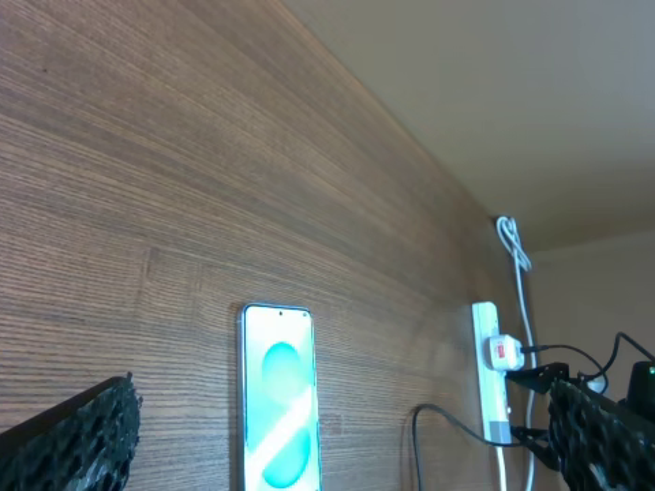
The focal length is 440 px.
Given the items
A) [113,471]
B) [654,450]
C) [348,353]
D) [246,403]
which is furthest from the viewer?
[348,353]

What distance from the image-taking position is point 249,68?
0.37 m

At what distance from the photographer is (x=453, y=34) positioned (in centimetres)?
46.2

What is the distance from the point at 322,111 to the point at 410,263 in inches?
8.11

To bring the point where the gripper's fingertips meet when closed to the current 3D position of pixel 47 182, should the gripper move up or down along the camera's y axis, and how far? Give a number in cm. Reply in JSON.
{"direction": "up", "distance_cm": 6.5}

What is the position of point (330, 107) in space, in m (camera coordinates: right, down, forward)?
(0.004, -0.144, 0.461)

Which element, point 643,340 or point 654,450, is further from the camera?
point 643,340

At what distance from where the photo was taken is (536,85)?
1.731 feet

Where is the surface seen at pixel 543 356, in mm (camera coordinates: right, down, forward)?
(489, 251, 967)

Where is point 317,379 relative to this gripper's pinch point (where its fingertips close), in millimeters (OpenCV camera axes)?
(-12, 72, 255)

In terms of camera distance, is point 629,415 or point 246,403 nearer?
point 629,415

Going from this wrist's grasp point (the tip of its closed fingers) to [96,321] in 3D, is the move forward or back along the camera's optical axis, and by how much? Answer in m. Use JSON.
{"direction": "forward", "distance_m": 0.132}

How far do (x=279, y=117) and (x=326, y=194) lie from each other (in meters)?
0.08

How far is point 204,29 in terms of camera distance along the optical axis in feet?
1.10

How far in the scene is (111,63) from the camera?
26.8 cm

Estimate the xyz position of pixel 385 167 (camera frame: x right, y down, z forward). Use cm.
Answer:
(7.1, -9.5, 53.6)

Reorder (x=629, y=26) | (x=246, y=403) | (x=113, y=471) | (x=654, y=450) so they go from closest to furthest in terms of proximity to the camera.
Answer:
1. (x=654, y=450)
2. (x=113, y=471)
3. (x=246, y=403)
4. (x=629, y=26)

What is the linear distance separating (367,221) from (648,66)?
38.1cm

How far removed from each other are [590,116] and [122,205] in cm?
59.5

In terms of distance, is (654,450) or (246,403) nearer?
(654,450)

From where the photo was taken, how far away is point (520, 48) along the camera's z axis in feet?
1.56

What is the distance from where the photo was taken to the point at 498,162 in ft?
2.28

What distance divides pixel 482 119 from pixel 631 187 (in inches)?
14.75

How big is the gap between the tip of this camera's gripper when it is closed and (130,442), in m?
0.05

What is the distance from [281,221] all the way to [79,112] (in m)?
0.16

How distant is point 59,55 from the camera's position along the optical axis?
9.60 inches

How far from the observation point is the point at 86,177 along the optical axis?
0.789ft
